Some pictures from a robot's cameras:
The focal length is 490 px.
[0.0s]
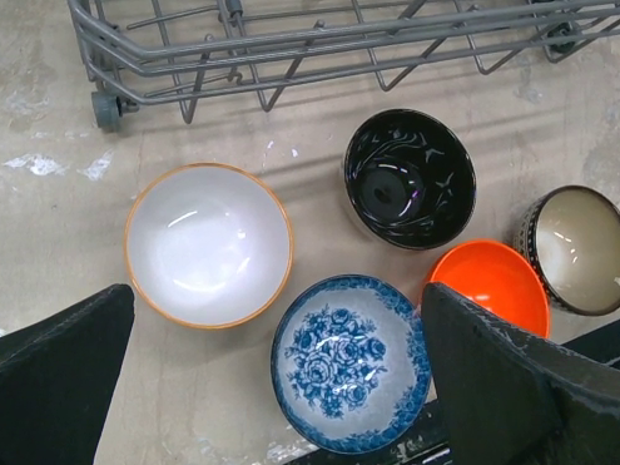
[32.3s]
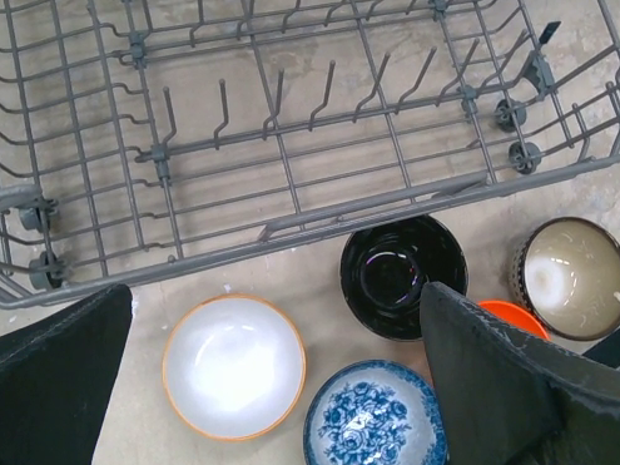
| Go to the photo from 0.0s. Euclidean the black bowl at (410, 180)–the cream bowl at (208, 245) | 18.1 cm. |
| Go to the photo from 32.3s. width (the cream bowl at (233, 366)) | 11.6 cm. |
